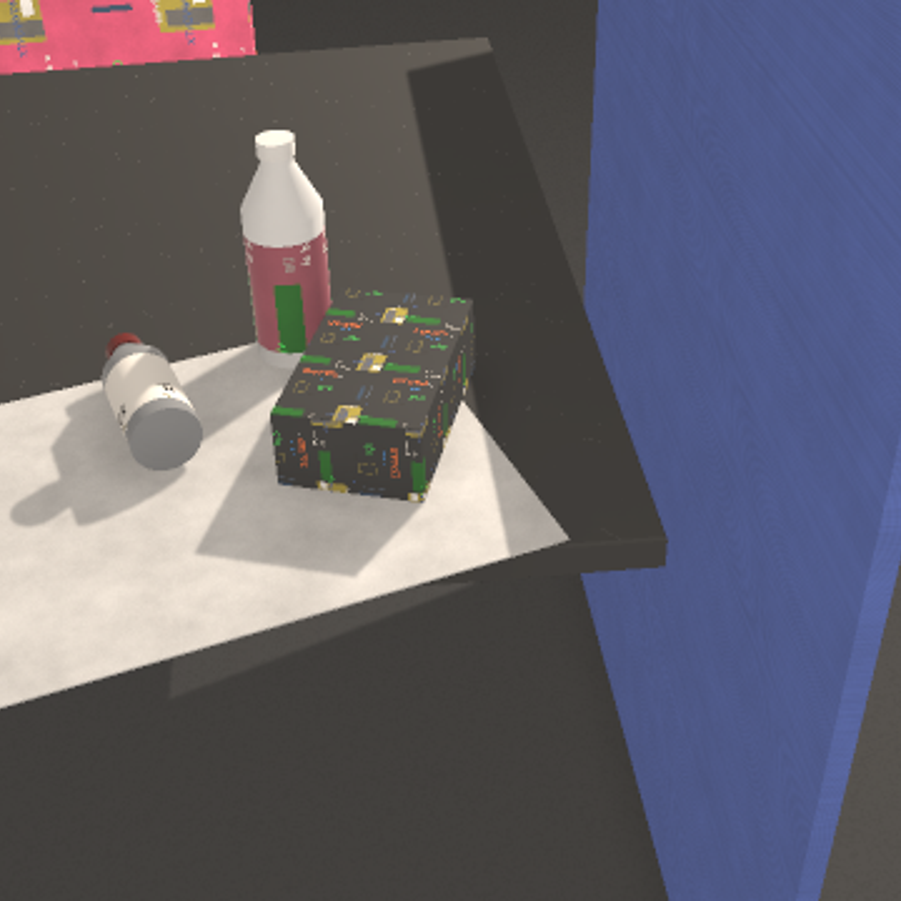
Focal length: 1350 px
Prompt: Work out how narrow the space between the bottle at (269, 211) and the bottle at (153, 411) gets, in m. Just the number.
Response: 0.083

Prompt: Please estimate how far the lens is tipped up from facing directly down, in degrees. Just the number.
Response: 53

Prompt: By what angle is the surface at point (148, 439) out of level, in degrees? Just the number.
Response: 89

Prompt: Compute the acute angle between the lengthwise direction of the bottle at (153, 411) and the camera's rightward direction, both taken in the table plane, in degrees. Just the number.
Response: 66

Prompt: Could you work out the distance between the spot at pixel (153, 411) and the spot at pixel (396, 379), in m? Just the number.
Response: 0.178

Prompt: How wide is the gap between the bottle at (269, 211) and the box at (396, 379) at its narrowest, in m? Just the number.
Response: 0.012

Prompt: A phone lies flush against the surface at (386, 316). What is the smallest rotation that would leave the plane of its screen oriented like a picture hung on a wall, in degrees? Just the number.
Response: 90

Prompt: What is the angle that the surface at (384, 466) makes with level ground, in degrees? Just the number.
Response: 90

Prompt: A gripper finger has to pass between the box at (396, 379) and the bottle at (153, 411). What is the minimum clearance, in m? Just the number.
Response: 0.063

